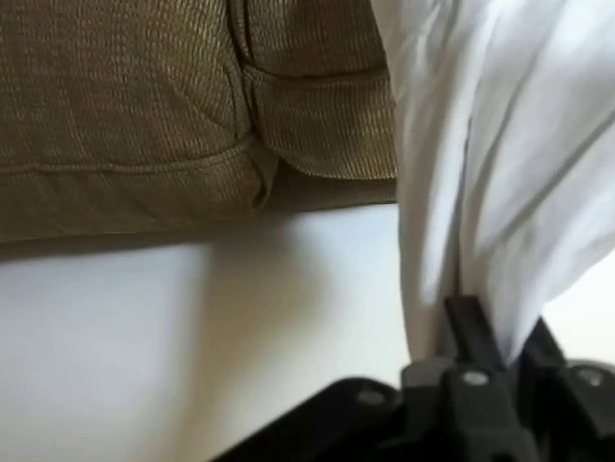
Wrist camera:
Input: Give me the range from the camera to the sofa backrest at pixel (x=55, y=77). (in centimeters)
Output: Looks like 53.1 centimeters.
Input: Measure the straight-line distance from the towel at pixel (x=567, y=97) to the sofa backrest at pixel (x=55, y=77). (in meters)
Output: I get 0.447 meters.
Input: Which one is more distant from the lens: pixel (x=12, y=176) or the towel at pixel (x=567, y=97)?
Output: My answer is pixel (x=12, y=176).
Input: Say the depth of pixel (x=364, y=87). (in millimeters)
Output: Somewhere near 497 millimeters.
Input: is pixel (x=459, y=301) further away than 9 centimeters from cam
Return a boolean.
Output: True
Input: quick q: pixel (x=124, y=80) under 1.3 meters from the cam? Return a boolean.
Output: True
